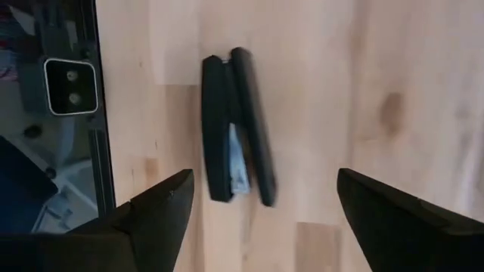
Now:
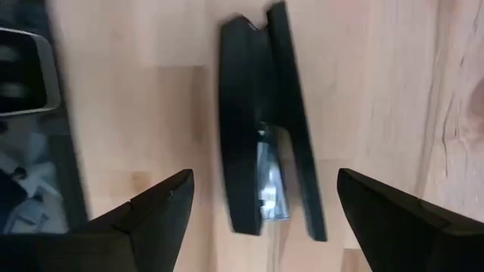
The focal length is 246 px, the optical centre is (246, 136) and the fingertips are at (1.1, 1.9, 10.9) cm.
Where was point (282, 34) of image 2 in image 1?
[239, 67]
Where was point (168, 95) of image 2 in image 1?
[171, 105]
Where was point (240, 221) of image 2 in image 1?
[216, 192]
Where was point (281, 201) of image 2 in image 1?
[243, 178]
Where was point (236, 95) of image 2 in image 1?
[212, 106]
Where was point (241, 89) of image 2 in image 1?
[215, 102]
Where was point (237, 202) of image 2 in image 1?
[213, 179]
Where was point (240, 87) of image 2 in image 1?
[214, 101]
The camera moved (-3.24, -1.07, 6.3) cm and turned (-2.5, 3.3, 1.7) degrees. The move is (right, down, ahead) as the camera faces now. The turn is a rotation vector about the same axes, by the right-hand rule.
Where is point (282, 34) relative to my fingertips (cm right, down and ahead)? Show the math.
Match in image 1: (239, 67)
Lens distortion: small
Corrected for the turn = (239, 67) rotated by (2.5, -3.3, -1.7) degrees = (222, 55)
Parallax in x = 222 - 282 = -60 px
Pixels from centre = 222 - 246 = -24 px
Depth = (focal length * move right - pixels from centre * move ahead) / parallax = (246 * (-3.24) - (-24) * 6.3) / (-60) = (-797.04 - (-151.2)) / (-60) = -645.84 / (-60) = 10.8 cm
Right of the camera = (x - centre x) * depth / focal length = (282 - 246) * 10.8 / 246 = 1.6 cm
Down from the camera = (y - centre y) * depth / focal length = (34 - 136) * 10.8 / 246 = -4.5 cm
From the fingertips = (right, down, depth) - fingertips = (1.6, -4.5, 10.8) - (1.1, 1.9, 10.9) = (0.5, -6.4, -0.1) cm
Between the fingers? no
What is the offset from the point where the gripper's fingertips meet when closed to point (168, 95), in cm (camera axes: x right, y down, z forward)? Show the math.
Match in image 1: (171, 105)
Lens distortion: small
Corrected for the turn = (171, 105) rotated by (2.5, -3.3, -1.7) degrees = (154, 96)
Parallax in x = 154 - 168 = -14 px
Pixels from centre = 154 - 246 = -92 px
Depth = (focal length * move right - pixels from centre * move ahead) / parallax = (246 * (-3.24) - (-92) * 6.3) / (-14) = (-797.04 - (-579.6)) / (-14) = -217.44 / (-14) = 15.5 cm
Right of the camera = (x - centre x) * depth / focal length = (168 - 246) * 15.5 / 246 = -4.9 cm
Down from the camera = (y - centre y) * depth / focal length = (95 - 136) * 15.5 / 246 = -2.6 cm
From the fingertips = (right, down, depth) - fingertips = (-4.9, -2.6, 15.5) - (1.1, 1.9, 10.9) = (-6.0, -4.5, 4.6) cm
Between the fingers? no
